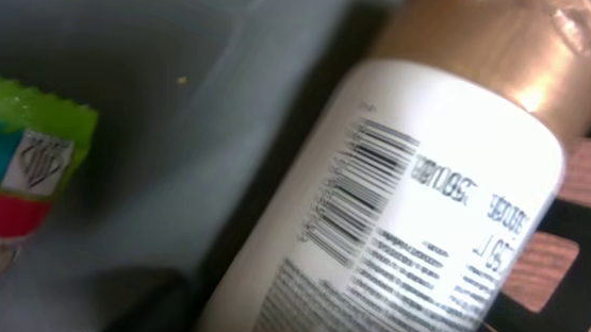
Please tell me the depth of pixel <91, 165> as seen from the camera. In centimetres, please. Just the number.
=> 9.2
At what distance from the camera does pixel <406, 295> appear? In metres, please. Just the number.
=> 0.063
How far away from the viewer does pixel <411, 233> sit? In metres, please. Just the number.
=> 0.065
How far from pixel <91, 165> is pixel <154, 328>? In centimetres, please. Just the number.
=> 4.8
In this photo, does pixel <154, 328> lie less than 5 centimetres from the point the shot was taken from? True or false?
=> False
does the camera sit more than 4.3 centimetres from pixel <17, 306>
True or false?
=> True
